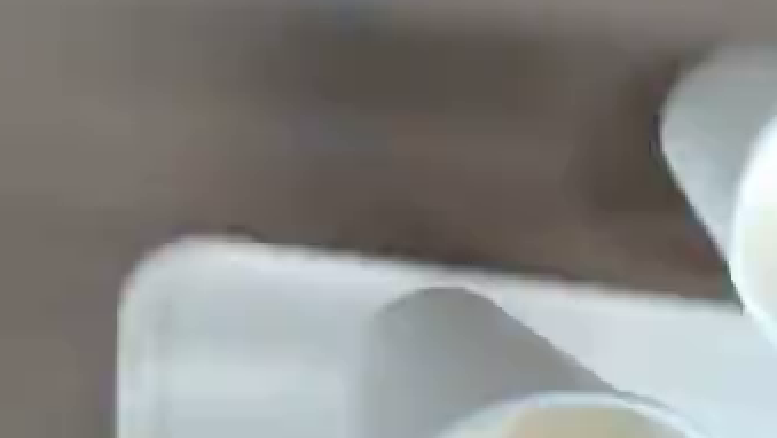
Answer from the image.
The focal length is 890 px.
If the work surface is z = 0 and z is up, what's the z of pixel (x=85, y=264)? 0.0 cm
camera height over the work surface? 30.0 cm
